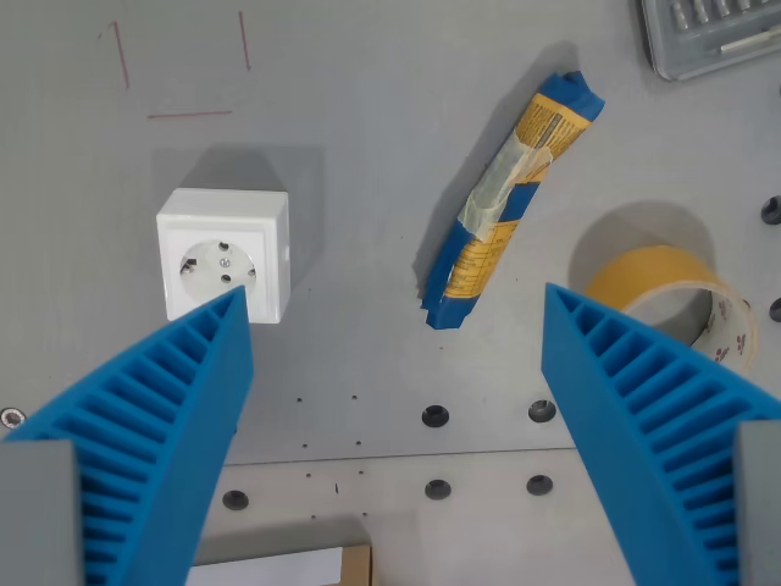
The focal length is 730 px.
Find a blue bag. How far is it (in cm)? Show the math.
Location: (507, 202)
Edges: (426, 321), (583, 78)
Size in the image = √((583 - 426)² + (321 - 78)²) = 289 px
Actual size ≈ 15.7 cm
Depth = focal length × actual size / size in the image = 730 × 15.7 / 289 = 39.7 cm
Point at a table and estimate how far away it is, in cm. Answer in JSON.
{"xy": [366, 147], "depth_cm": 41.3}
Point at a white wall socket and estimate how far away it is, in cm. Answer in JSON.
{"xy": [223, 253], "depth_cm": 40.3}
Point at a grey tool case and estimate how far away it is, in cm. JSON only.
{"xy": [713, 37], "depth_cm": 37.6}
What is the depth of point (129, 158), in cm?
41.4
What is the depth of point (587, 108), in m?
0.37
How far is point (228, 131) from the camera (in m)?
0.41
